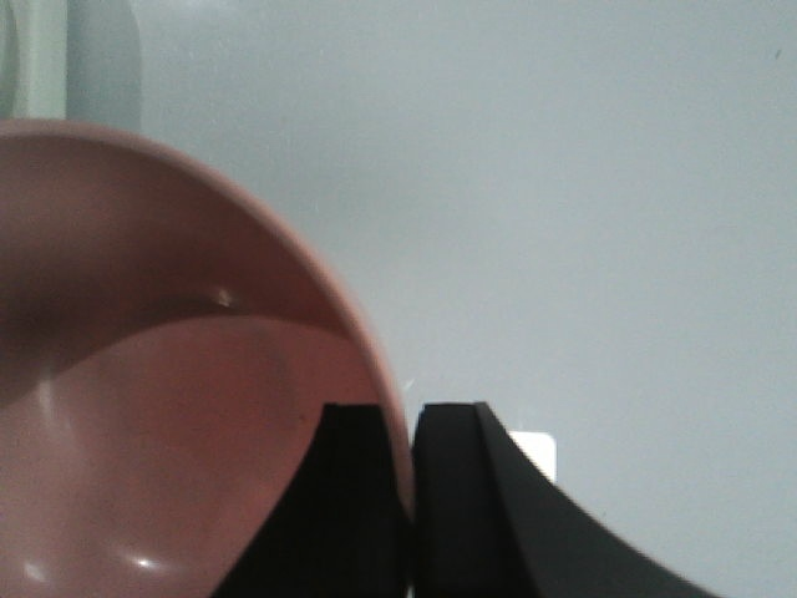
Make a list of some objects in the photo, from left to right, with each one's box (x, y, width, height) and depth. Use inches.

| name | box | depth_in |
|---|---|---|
| white plastic object | [0, 0, 67, 118] | 9.8 |
| white plastic object | [509, 431, 48, 51] | 12.2 |

